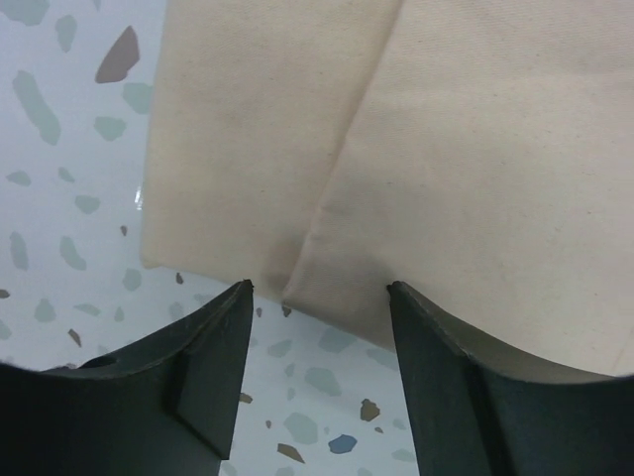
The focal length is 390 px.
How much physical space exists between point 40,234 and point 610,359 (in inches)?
10.68

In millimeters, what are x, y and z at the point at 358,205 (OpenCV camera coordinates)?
(14, -16, 160)

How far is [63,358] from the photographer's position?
0.678 ft

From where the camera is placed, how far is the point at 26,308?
0.200 meters

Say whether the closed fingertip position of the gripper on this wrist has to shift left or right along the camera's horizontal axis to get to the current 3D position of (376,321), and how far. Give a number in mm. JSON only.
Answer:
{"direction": "right", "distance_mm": 26}

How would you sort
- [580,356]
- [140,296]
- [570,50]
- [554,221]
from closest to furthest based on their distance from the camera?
[570,50], [554,221], [580,356], [140,296]

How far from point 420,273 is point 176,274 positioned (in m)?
0.115

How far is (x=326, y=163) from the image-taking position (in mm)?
157

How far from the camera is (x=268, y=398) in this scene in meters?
0.206

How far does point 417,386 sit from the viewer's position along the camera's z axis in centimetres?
10.7

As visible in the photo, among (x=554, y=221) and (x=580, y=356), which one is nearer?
(x=554, y=221)

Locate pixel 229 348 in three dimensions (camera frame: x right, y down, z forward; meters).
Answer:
(-0.028, 0.030, 0.112)

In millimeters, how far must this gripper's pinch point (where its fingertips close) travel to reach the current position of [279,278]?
36

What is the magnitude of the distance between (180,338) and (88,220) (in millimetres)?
129

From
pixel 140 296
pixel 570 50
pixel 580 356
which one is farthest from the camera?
pixel 140 296

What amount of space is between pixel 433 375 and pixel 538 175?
0.301 feet

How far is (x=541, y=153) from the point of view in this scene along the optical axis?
139mm

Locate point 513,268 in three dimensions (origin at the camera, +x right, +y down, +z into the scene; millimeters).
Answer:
(77, 10, 157)

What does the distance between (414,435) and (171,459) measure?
0.070 m

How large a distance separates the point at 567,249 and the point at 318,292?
104 millimetres

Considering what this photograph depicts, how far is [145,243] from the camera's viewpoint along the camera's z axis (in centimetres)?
16.8

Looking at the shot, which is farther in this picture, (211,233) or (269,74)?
(211,233)

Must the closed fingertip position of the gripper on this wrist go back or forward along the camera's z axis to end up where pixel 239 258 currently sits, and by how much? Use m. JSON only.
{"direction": "forward", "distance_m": 0.026}

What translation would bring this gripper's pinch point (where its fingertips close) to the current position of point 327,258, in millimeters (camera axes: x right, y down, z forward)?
(2, -12, 21)

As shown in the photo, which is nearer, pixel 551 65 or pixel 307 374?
pixel 551 65

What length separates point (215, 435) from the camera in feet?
0.321

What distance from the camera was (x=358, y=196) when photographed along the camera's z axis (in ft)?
0.518
